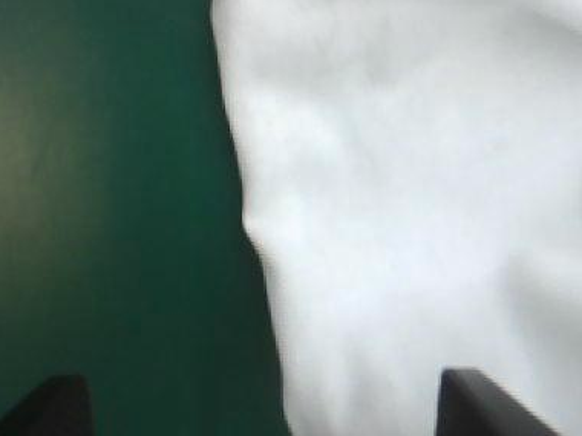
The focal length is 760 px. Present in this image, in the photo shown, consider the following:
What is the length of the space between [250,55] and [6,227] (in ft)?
0.224

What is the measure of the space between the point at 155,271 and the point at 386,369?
0.059 meters

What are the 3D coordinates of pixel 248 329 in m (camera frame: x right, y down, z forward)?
(-0.010, 0.026, 0.178)

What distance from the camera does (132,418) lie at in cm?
18.5

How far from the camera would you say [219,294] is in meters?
0.176

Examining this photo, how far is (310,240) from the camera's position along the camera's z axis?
169mm

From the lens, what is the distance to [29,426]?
9.6 cm

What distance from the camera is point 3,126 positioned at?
166mm

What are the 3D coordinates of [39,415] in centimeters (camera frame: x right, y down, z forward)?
(-3.3, 2.6, 9.9)

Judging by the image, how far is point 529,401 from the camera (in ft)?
0.592

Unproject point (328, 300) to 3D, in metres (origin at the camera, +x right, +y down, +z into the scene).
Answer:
(0.009, 0.019, 0.173)

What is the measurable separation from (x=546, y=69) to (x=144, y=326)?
0.106 metres

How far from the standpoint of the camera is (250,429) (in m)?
0.185

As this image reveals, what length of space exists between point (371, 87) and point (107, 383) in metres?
0.094

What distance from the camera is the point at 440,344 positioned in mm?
177

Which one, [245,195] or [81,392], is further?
[245,195]

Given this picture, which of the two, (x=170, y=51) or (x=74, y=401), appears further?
(x=170, y=51)

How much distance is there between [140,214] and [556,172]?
0.092 meters

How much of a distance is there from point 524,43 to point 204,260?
0.083 m

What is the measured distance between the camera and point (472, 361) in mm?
178

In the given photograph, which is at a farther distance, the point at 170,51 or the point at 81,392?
the point at 170,51
